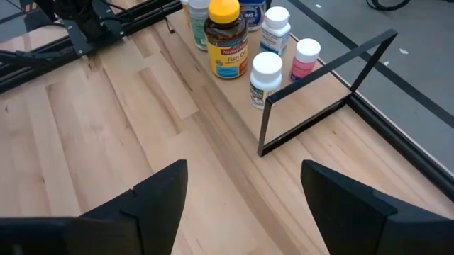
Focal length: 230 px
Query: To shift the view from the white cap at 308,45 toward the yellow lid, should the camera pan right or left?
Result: Left
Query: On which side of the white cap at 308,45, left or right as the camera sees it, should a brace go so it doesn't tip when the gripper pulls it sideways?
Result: Left
